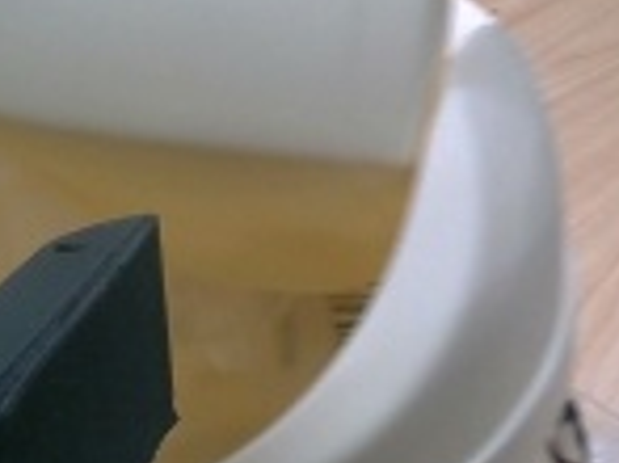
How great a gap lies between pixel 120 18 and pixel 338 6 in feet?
0.09

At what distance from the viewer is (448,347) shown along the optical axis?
0.11 m

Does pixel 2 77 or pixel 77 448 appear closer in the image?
pixel 77 448

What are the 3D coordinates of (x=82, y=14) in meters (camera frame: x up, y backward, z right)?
(0.026, -0.114, -0.027)

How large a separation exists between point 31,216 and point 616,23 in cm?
38.4

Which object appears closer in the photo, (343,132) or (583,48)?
(343,132)

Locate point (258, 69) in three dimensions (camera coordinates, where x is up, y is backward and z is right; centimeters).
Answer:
(1.9, -10.9, -0.6)

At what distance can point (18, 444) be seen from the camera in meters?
0.07

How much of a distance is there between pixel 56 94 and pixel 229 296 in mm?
130

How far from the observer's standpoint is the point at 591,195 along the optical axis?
37.8 centimetres

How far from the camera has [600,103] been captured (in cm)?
43.0

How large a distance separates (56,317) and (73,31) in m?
0.05

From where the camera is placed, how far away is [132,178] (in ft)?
0.45

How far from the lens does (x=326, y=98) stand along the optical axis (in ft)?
0.36

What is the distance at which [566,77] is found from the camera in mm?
446

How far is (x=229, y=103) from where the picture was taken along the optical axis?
0.11 metres

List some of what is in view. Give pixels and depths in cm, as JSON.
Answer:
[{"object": "bin", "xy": [360, 401], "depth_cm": 10.9}]
